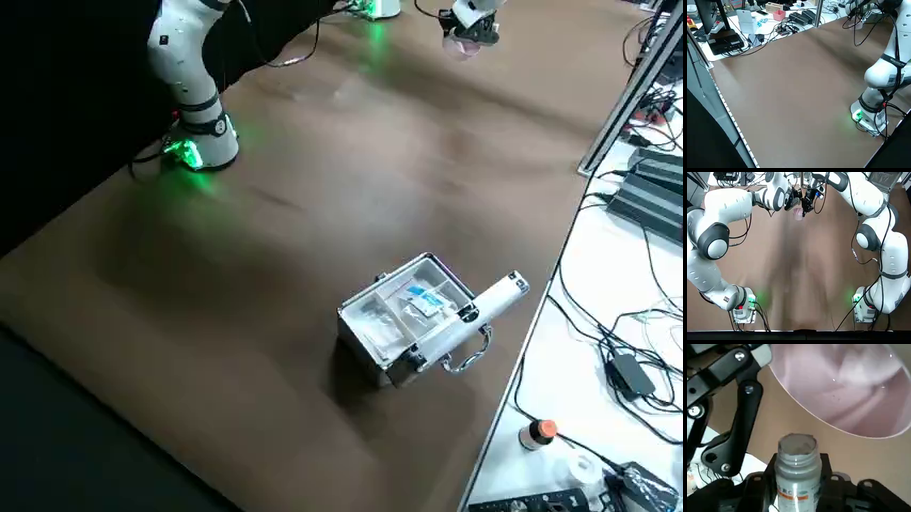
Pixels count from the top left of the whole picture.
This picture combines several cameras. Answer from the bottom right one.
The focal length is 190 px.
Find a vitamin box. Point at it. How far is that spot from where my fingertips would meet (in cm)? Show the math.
Where the fingertips would meet: at (801, 462), depth ≈ 15.6 cm
Vitamin box: at (795, 463), depth ≈ 11.6 cm
Forward = object depth - fingertip depth = 11.6 - 15.6 = -4.0 cm
Right of the fingertips ≈ -0.2 cm
Down from the fingertips ≈ -1.3 cm
Distance = √(forward² + right² + down²) = √((-4.0)² + (-0.2)² + (-1.3)²) = 4.2 cm
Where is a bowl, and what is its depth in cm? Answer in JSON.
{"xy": [850, 379], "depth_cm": 20.5}
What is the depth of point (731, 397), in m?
0.67
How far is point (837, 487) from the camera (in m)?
0.10
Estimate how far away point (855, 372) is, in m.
0.20
